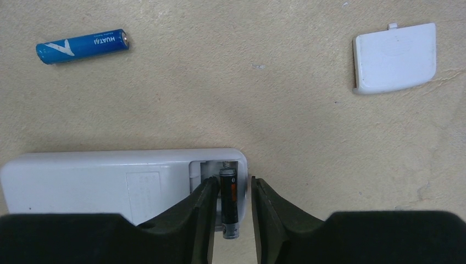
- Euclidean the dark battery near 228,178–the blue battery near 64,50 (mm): 107
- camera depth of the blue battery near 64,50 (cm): 12
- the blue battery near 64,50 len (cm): 4
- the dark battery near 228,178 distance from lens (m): 0.14
